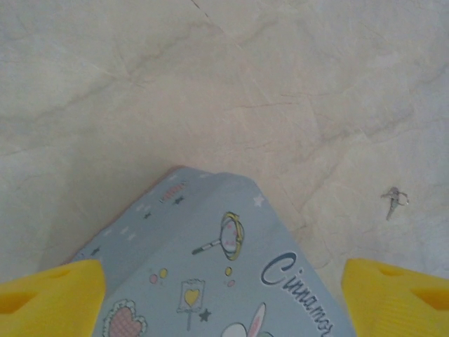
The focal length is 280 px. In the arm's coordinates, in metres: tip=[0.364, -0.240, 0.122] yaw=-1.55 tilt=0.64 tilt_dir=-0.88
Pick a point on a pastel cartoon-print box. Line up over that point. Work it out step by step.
Pastel cartoon-print box: at (200, 259)
Going straight down, the gripper lands at: (191, 250)
Error right in the image ≈ 0.004 m
Error up in the image ≈ -0.005 m
Image right, in the arm's axes = (cos(yaw), sin(yaw)) = (cos(-1.55), sin(-1.55)) = (0.021, -1.000)
Image up, in the arm's axes = (-sin(yaw), cos(yaw)) = (1.000, 0.021)
Move = error right × image right + error up × image up = 0.004 × (0.021, -1.000) + (-0.005) × (1.000, 0.021) = (-0.005, -0.004) m
Goal = tip + move = (0.364, -0.240) + (-0.005, -0.004) = (0.359, -0.244) m
Distance to move = √((-0.005)² + (-0.004)²) = 0.006 m
Lined up before the move (within 0.02 m)? 0.006 < 0.02, so yes
